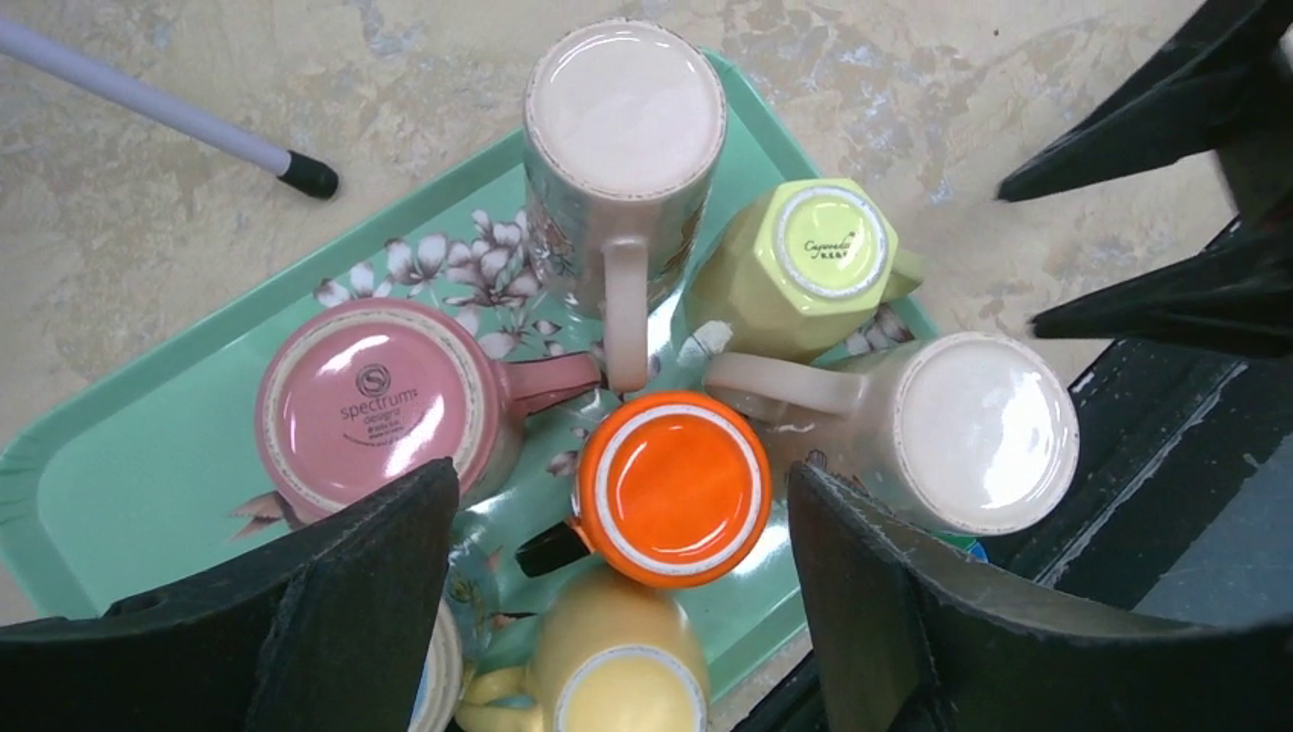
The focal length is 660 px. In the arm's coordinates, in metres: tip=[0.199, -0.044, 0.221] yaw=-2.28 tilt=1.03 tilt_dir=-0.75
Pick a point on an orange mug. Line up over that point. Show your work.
Orange mug: at (671, 479)
Spot straight below the gripper: (610, 485)
Offset right in the image ≈ 0.025 m
Offset up in the image ≈ 0.003 m
Image right, in the arm's axes = (cos(yaw), sin(yaw)) = (cos(-2.28), sin(-2.28)) = (-0.651, -0.759)
Image up, in the arm's axes = (-sin(yaw), cos(yaw)) = (0.759, -0.651)
Move = offset right * image right + offset up * image up = 0.025 * (-0.651, -0.759) + 0.003 * (0.759, -0.651) = (-0.014, -0.021) m
Target = tip + move = (0.199, -0.044) + (-0.014, -0.021) = (0.185, -0.065) m
Distance to move = sqrt((-0.014)^2 + (-0.021)^2) = 0.025 m
Lined up before moving (within 0.02 m)? 0.025 >= 0.02, so no
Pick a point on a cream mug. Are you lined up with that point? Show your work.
Cream mug: at (612, 674)
Spot straight below the gripper: (610, 485)
Offset right in the image ≈ 0.001 m
Offset up in the image ≈ -0.069 m
Image right, in the arm's axes = (cos(yaw), sin(yaw)) = (cos(-2.28), sin(-2.28)) = (-0.651, -0.759)
Image up, in the arm's axes = (-sin(yaw), cos(yaw)) = (0.759, -0.651)
Move = offset right * image right + offset up * image up = 0.001 * (-0.651, -0.759) + (-0.069) * (0.759, -0.651) = (-0.053, 0.044) m
Target = tip + move = (0.199, -0.044) + (-0.053, 0.044) = (0.146, 0.000) m
Distance to move = sqrt((-0.053)^2 + 0.044^2) = 0.069 m
Lined up (within 0.02 m)? 0.069 >= 0.02, so no
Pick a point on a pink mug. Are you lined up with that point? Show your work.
Pink mug: at (388, 397)
Spot straight below the gripper: (610, 485)
Offset right in the image ≈ -0.081 m
Offset up in the image ≈ 0.030 m
Image right, in the arm's axes = (cos(yaw), sin(yaw)) = (cos(-2.28), sin(-2.28)) = (-0.651, -0.759)
Image up, in the arm's axes = (-sin(yaw), cos(yaw)) = (0.759, -0.651)
Move = offset right * image right + offset up * image up = -0.081 * (-0.651, -0.759) + 0.030 * (0.759, -0.651) = (0.076, 0.042) m
Target = tip + move = (0.199, -0.044) + (0.076, 0.042) = (0.275, -0.002) m
Distance to move = sqrt(0.076^2 + 0.042^2) = 0.087 m
Lined up (within 0.02 m)? 0.087 >= 0.02, so no
